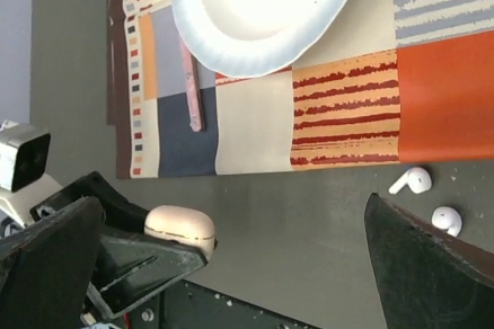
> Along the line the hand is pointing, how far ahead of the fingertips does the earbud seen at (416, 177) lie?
Around 9.6cm forward.
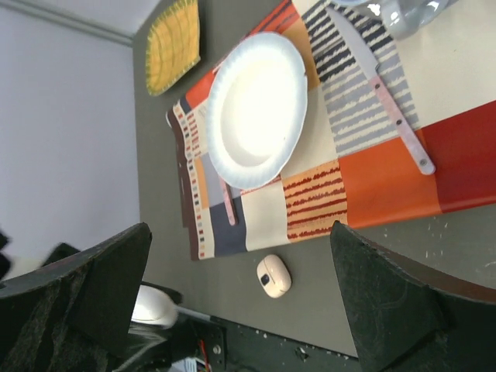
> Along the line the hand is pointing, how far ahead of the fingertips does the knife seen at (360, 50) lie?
Around 24.6cm forward.
